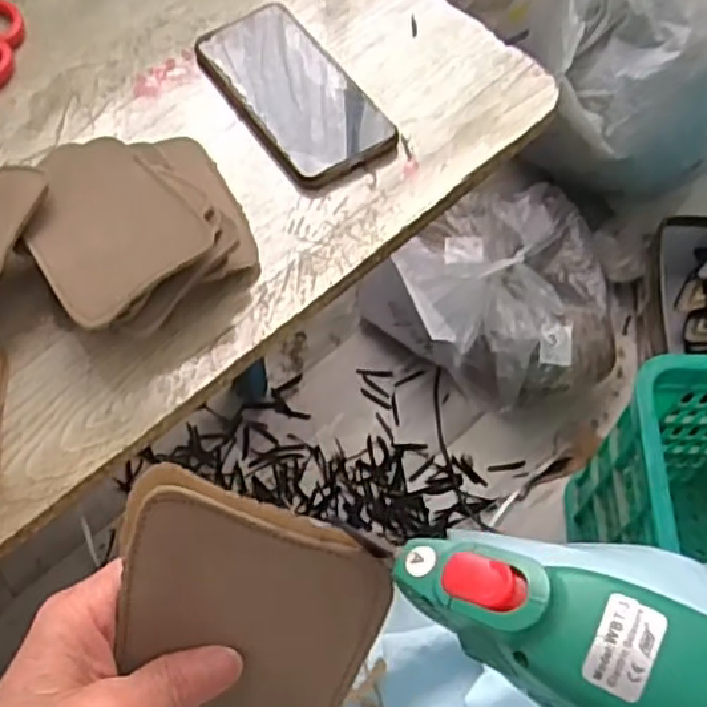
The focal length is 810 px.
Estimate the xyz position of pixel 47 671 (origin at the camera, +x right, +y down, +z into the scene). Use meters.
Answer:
(-0.099, 0.103, 0.253)

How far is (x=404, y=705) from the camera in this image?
1.534ft

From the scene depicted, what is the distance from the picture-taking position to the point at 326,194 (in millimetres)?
532

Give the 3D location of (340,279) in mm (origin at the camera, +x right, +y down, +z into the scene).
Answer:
(-8, -45, 498)

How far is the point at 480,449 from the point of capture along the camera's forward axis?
3.393 feet

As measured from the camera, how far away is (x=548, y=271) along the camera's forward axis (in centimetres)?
105.3

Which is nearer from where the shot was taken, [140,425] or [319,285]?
[140,425]

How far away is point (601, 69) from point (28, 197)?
717 millimetres

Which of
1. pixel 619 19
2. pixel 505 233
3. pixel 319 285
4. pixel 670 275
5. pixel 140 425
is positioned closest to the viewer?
pixel 140 425

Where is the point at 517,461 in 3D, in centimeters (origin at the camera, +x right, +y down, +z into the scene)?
(20.2, 13.5, 102.6)

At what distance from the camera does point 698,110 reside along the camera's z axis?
0.98 m

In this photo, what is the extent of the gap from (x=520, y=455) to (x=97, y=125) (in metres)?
0.67

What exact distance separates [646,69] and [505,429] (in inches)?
17.36

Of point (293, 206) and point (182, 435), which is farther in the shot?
point (182, 435)

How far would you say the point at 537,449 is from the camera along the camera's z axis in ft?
3.40

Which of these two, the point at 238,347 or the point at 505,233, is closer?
the point at 238,347

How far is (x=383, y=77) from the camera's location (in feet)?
1.93

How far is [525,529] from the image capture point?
976 millimetres

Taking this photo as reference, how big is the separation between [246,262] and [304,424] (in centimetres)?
57.5

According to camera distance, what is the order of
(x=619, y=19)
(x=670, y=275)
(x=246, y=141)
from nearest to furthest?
(x=246, y=141) → (x=619, y=19) → (x=670, y=275)

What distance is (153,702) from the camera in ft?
0.87

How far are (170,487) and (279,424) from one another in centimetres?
77.7

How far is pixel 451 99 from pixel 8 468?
37.9cm
